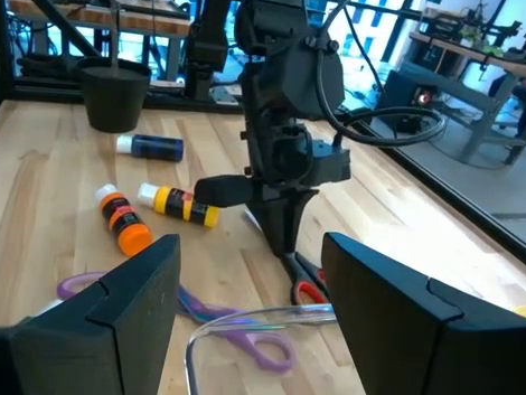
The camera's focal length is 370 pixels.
How far is the yellow paint bottle at (171, 200) from where the picture was taken (cm)? Reply in plain English.

43.3 cm from the camera.

How far is the purple scissors at (203, 312) from where the picture was taken (cm)? Reply in plain English.

33.7 cm from the camera.

Shift the hand to face the purple scissors at (203, 312): how much over and up or down (cm)? Reply in plain English.

That's 3.3 cm left and 16.7 cm down.

How far left or right should I steer the arm to line up with the yellow paint bottle at (171, 200) (cm)? Reply in plain English.

I'd say 7.6 cm left.

